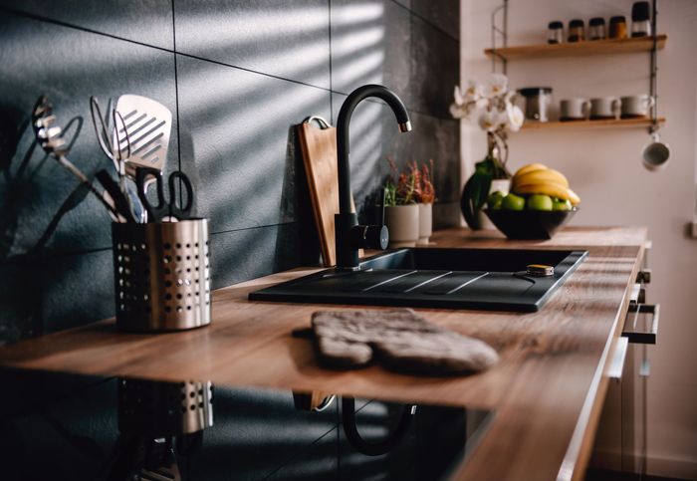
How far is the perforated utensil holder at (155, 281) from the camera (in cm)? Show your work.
Opposite edges: (159, 221), (159, 332)
Physical span ≈ 14.0 cm
Span in pixels = 332 − 221 = 111 px
Focal length ≈ 700 px
Distance = focal length × physical span ÷ span in pixels = 700 × 14.0 ÷ 111 = 88.3 cm
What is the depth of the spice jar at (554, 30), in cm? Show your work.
Opposite edges: (555, 20), (555, 44)
Physical span ≈ 9.6 cm
Span in pixels = 44 − 20 = 24 px
Distance = focal length × physical span ÷ span in pixels = 700 × 9.6 ÷ 24 = 280.0 cm
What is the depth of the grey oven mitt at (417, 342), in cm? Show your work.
Opposite edges: (312, 333), (498, 354)
Physical span ≈ 20.0 cm
Span in pixels = √((498 − 312)² + (354 − 333)²) = 187 px
Distance = focal length × physical span ÷ span in pixels = 700 × 20.0 ÷ 187 = 74.9 cm
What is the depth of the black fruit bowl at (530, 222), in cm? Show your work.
Opposite edges: (483, 211), (576, 211)
Physical span ≈ 27.0 cm
Span in pixels = 576 − 483 = 93 px
Distance = focal length × physical span ÷ span in pixels = 700 × 27.0 ÷ 93 = 203.2 cm
